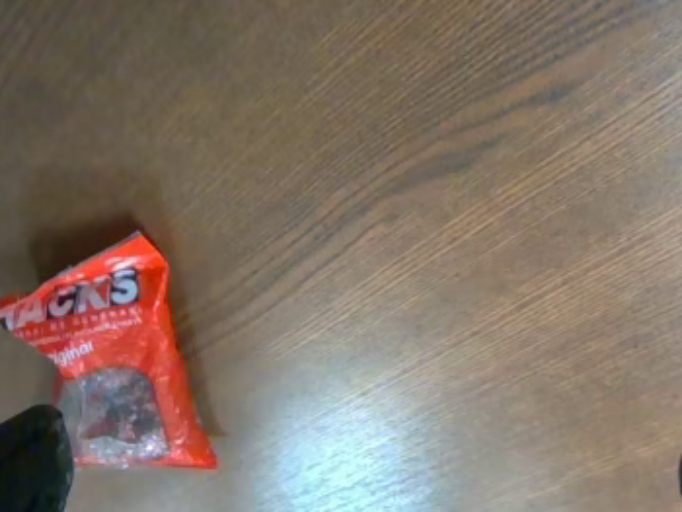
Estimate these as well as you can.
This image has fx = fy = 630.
In the photo, the packet @ (94,316) is found to the left of the gripper.
The packet @ (94,316) lies ahead of the gripper tips, along the gripper axis, by 0.210 m.
